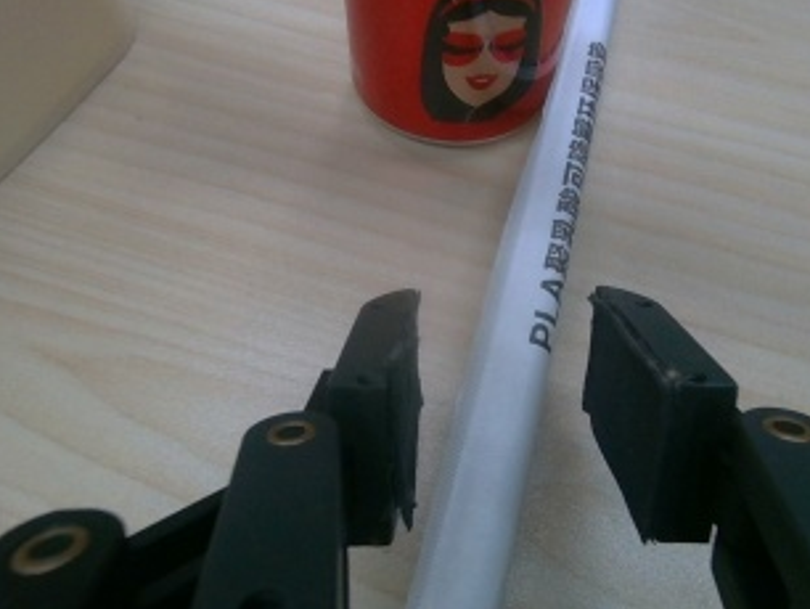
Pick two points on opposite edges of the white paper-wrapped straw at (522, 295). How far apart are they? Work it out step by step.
Actual span ≈ 1.5 cm
Edges: (491, 288), (560, 305)
Span in the image = √((560 − 491)² + (305 − 288)²) = 71 px
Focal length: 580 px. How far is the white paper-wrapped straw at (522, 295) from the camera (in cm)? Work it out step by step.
Depth = focal length × actual span / span in the image = 580 × 1.5 / 71 = 12.3 cm
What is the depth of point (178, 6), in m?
0.179
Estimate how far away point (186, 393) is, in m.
0.120
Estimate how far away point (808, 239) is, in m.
0.151
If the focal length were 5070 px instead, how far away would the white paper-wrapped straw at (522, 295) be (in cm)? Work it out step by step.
Depth = focal length × actual span / span in the image = 5070 × 1.5 / 71 = 107.1 cm
